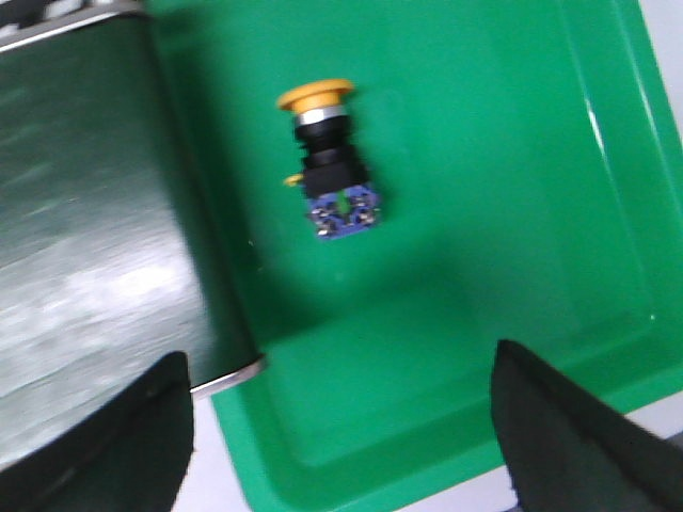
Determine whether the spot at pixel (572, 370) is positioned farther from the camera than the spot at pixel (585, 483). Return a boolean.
true
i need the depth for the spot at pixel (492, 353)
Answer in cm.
approx. 28.6 cm
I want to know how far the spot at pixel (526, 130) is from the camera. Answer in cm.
approx. 28.9 cm
